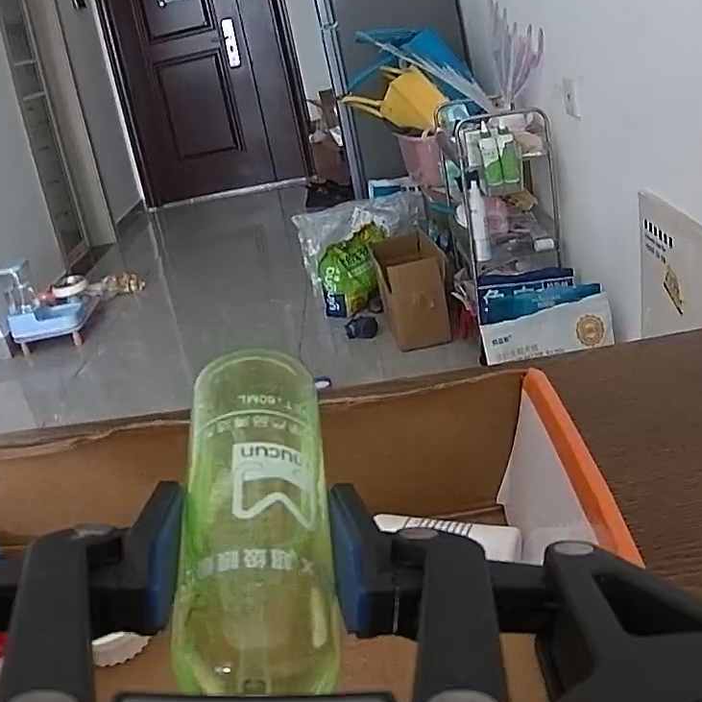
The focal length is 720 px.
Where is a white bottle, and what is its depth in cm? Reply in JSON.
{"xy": [474, 186], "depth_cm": 174.2}
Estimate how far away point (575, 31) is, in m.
1.345
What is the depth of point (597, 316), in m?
1.424
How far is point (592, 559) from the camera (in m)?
0.083
